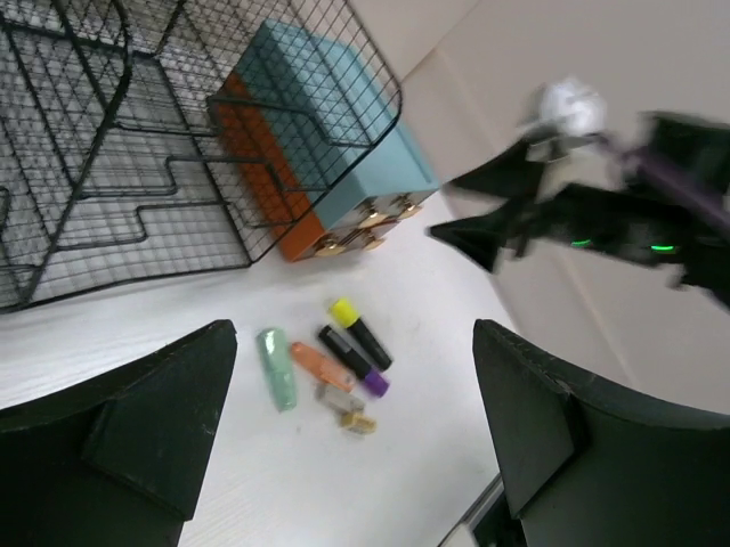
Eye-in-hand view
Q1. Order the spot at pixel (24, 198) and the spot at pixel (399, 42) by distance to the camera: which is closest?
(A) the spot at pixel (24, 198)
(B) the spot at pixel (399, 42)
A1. (A)

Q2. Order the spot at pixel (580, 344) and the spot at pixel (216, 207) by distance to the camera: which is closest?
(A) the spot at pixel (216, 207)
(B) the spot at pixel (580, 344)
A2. (A)

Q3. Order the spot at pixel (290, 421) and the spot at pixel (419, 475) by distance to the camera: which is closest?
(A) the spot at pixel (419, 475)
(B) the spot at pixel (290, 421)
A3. (B)

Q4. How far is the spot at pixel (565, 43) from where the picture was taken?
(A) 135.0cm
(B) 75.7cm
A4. (B)

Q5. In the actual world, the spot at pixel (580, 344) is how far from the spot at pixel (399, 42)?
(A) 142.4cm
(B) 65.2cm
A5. (B)

